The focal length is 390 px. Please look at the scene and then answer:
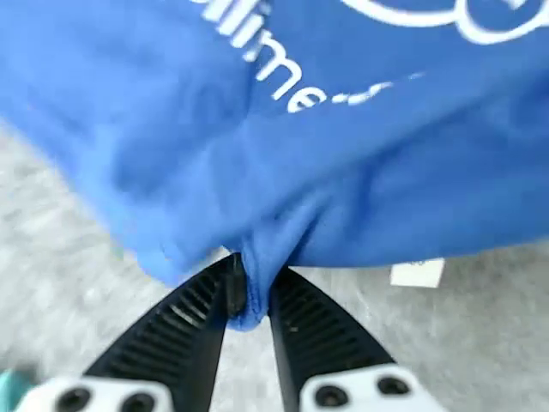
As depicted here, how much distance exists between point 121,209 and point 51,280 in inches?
2.41

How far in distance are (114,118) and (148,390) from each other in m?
0.106

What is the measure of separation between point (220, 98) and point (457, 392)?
178 mm

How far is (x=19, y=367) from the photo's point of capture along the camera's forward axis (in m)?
0.203

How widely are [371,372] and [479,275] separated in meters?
0.120

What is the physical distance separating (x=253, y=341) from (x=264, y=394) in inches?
1.27

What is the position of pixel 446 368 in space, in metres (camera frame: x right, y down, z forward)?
(0.087, 0.080, 0.187)

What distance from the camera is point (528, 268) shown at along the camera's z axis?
17.0cm

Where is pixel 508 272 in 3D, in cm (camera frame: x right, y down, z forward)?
(10.7, 3.1, 17.1)

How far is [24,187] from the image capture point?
17.1 centimetres

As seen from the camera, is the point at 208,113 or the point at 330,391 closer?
the point at 330,391

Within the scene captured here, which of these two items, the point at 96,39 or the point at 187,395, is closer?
the point at 187,395

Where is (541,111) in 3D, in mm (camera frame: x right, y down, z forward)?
(95, -31, 134)

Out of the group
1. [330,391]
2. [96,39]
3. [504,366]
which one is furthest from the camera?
[504,366]

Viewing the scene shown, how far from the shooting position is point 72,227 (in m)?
0.176

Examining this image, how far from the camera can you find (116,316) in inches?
7.47

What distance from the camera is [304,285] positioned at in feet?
0.374

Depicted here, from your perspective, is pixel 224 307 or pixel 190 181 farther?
pixel 190 181

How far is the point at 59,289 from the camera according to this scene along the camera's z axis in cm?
18.7

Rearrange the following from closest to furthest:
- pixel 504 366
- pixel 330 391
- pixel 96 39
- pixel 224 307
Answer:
pixel 330 391
pixel 224 307
pixel 96 39
pixel 504 366

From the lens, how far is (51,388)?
0.072m

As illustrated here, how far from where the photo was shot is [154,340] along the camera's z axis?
0.298 feet

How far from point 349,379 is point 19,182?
0.529 feet
